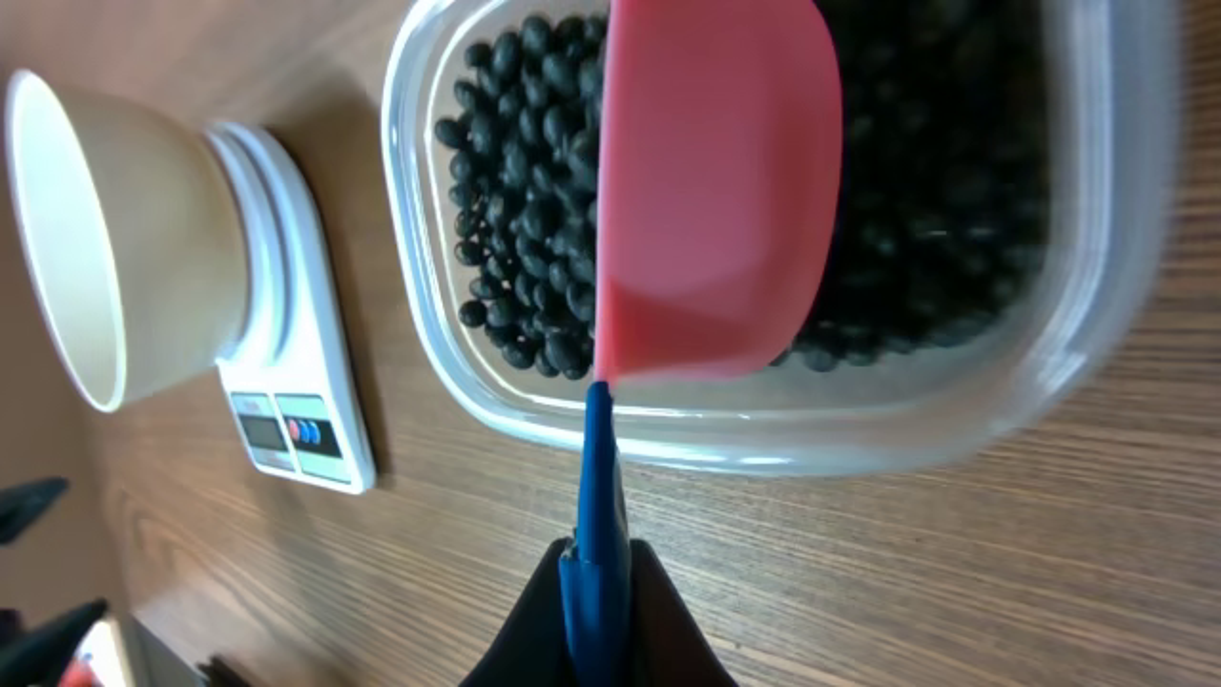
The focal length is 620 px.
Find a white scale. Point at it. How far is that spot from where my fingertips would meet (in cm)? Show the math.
Where the fingertips would meet: at (602, 569), depth ≈ 9.5 cm
White scale: at (287, 374), depth ≈ 35.9 cm
Ahead = object depth - fingertip depth = 35.9 - 9.5 = 26.4 cm
Right of the fingertips ≈ -18.4 cm
Down from the fingertips ≈ -1.6 cm
Straight-line distance = √(ahead² + right² + down²) = √(26.4² + (-18.4)² + (-1.6)²) = 32.2 cm
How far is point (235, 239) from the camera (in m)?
0.312
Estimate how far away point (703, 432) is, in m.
0.129
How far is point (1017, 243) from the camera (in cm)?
11.3
